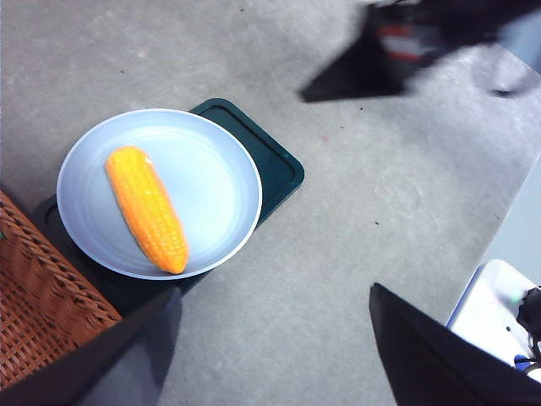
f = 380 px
Query: what is distance of the point at [2, 308] to the camera
Roughly is fine.
Result: about 13 inches
Query: What distance separates the point at [527, 272] from the camera? Roughly is fine.
Result: about 20 inches
Query: Report the depth difference of the point at [323, 250] with respect to the point at [248, 339]. Roughly is fine.
Result: about 3 inches
